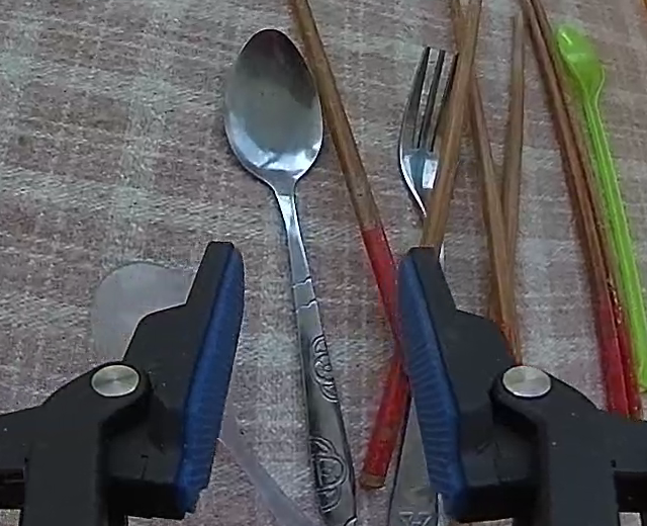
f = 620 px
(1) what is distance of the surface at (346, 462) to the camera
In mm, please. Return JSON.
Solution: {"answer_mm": 184}
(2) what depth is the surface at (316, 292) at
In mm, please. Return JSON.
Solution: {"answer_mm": 198}
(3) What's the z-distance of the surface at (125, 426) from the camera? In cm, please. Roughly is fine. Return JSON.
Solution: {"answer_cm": 8}
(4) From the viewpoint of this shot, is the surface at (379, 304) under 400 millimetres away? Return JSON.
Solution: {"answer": true}
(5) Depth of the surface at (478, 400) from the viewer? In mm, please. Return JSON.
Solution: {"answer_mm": 83}
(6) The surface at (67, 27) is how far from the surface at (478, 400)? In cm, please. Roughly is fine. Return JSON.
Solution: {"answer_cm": 18}
